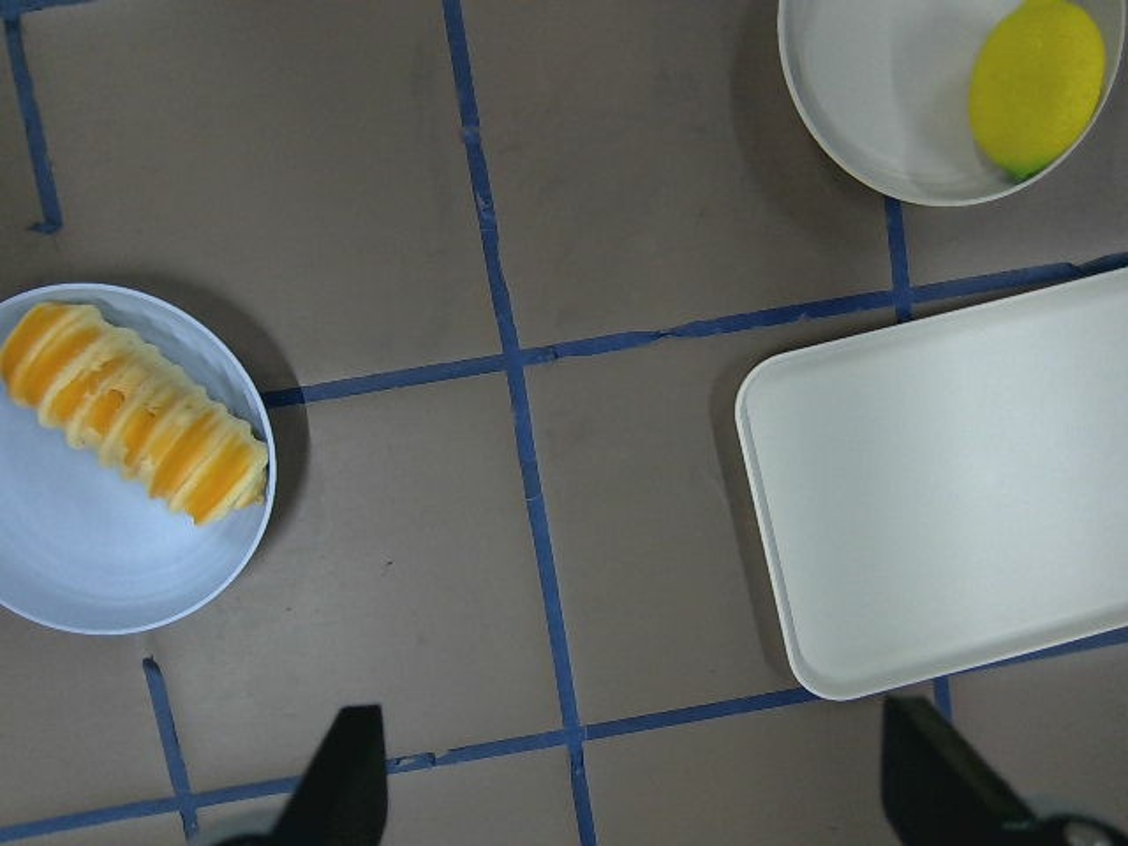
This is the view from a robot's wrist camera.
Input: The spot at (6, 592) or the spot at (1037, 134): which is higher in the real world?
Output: the spot at (1037, 134)
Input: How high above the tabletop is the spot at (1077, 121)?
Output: 5.5 cm
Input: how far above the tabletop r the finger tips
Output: 33.8 cm
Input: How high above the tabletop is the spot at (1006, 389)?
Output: 0.0 cm
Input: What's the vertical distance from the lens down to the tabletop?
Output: 48.8 cm
